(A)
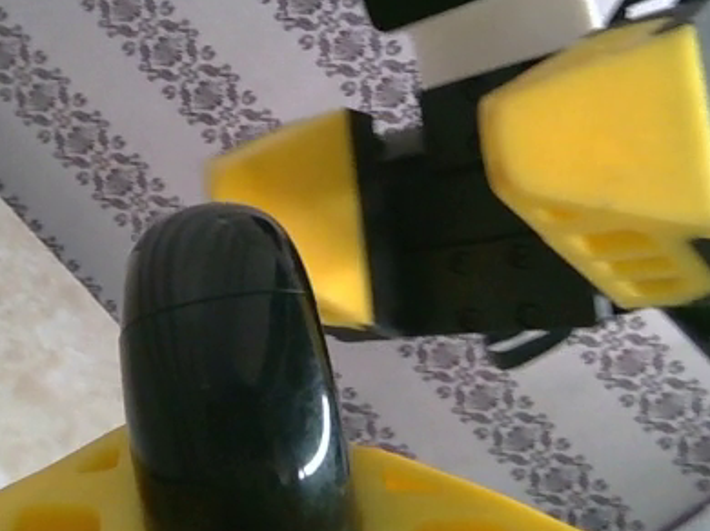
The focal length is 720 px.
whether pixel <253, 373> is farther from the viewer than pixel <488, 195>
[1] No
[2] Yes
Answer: 1
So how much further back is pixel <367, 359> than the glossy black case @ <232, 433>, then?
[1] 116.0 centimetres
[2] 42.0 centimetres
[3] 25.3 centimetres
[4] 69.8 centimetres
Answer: 4
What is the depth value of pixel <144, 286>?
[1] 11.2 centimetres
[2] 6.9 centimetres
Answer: 2
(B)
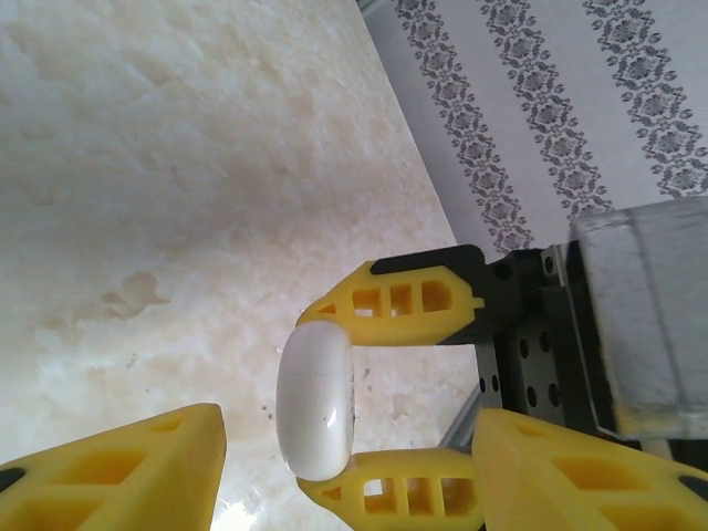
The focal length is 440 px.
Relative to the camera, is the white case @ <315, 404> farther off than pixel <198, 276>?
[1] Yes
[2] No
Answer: 2
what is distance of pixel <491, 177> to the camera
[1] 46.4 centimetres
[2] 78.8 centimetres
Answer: 2
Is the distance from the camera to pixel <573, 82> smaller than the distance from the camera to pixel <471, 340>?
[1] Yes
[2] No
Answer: 2
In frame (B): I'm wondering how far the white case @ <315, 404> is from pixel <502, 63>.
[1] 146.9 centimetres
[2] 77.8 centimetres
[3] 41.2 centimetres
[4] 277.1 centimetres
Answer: 2
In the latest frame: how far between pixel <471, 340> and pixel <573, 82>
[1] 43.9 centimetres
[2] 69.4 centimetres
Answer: 2
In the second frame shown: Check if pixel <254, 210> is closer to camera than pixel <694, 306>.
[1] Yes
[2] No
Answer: 2
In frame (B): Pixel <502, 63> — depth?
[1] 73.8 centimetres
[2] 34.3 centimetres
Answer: 1
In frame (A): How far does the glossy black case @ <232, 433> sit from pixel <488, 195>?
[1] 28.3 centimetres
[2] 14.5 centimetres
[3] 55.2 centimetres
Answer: 2
